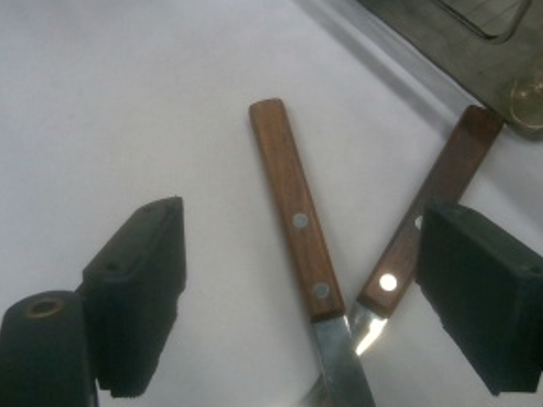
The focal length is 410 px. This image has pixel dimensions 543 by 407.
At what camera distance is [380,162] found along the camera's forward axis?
176mm

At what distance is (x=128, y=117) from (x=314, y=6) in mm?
113

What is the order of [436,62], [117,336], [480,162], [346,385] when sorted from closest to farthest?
[117,336] → [346,385] → [480,162] → [436,62]

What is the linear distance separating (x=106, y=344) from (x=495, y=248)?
0.071m

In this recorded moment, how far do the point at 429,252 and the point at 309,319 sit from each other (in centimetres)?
6.3

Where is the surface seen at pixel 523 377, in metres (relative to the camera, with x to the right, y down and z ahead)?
(0.044, 0.031, 0.072)

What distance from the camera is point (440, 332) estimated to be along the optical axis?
0.147m

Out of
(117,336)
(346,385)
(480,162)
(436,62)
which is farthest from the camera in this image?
(436,62)

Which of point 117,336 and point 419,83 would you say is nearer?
point 117,336

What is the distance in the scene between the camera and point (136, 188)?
0.592ft

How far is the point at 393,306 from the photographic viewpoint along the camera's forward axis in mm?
144

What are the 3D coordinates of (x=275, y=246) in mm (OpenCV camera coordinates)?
(1, 17, 165)

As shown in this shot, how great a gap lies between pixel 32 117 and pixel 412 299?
196 mm

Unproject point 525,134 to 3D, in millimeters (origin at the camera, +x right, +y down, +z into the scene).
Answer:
(106, -29, 171)

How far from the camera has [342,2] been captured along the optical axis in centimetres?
21.4

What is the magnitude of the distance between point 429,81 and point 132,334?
0.174m

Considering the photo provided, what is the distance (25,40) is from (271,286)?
19.6cm

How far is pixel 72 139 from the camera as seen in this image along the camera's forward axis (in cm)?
19.4

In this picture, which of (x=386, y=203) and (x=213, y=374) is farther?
(x=386, y=203)

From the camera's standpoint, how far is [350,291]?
15.5 cm

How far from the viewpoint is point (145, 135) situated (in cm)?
19.1

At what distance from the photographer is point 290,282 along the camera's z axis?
0.159 meters
